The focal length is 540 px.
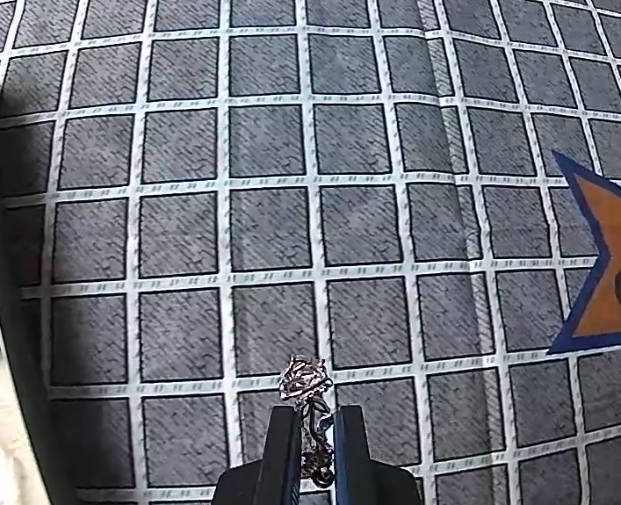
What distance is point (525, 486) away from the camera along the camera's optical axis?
21.0 centimetres

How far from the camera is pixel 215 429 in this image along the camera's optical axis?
8.12 inches

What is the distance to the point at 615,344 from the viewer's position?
236 mm

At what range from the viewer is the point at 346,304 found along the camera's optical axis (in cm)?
22.7

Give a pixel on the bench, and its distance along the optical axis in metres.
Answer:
(313, 77), 0.256 metres

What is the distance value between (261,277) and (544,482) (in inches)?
6.15

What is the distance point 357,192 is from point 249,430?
113 mm

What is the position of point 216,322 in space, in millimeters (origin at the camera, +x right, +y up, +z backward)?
(-38, -29, -218)

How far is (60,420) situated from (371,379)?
13.2 cm

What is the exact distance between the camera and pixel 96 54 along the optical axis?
24.8cm

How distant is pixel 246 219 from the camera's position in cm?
23.1

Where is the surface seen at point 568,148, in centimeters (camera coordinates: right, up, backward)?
(13.8, 5.7, -26.4)

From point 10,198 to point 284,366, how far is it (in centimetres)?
14.7

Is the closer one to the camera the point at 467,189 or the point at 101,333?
the point at 101,333

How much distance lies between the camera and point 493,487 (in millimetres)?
211

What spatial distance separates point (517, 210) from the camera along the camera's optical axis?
250 mm

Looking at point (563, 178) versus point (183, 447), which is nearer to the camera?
point (183, 447)
